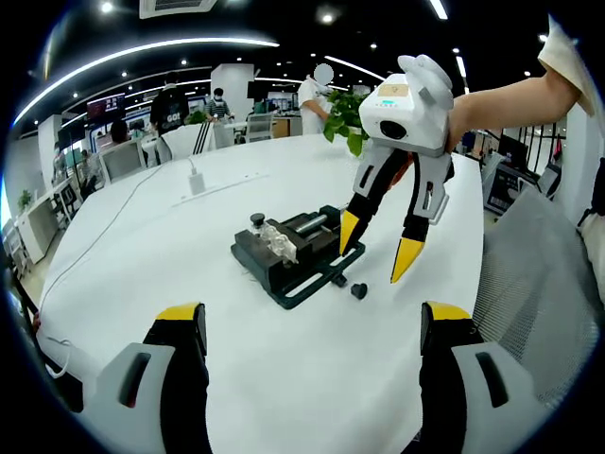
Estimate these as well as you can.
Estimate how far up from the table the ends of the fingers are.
7.4 cm
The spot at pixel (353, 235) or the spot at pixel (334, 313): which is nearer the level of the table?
the spot at pixel (334, 313)
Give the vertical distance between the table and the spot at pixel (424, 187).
12.8 cm
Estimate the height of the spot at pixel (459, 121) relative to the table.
19.9 cm
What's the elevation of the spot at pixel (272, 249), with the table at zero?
4.4 cm
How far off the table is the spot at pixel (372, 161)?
13.6 cm
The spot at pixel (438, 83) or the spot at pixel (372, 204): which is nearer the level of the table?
the spot at pixel (372, 204)
